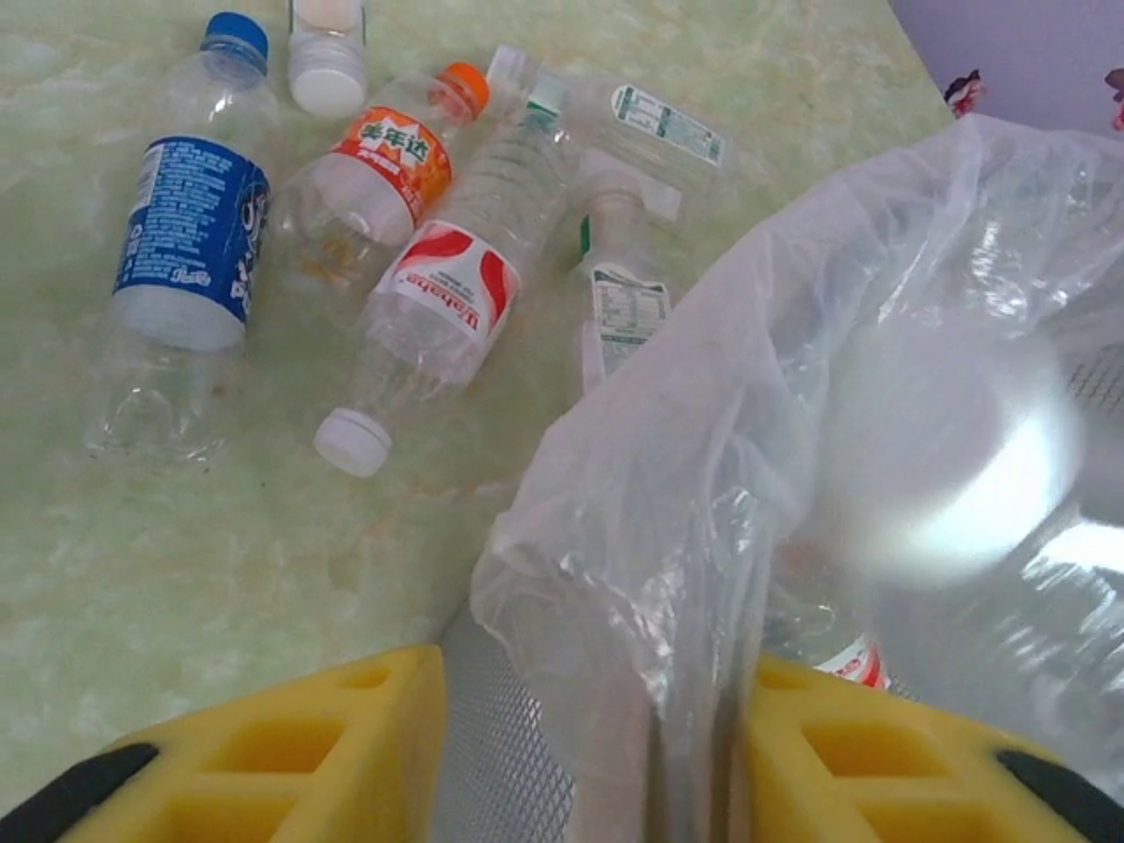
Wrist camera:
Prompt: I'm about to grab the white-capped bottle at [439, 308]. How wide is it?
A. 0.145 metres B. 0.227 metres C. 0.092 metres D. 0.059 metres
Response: D

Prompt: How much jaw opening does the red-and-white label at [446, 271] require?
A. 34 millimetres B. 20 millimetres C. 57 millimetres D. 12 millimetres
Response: C

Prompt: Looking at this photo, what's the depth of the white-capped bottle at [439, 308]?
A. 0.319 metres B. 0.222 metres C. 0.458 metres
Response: A

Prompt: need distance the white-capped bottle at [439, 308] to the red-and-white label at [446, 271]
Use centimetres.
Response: 1.9 centimetres

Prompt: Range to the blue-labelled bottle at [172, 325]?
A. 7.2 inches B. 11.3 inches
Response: B

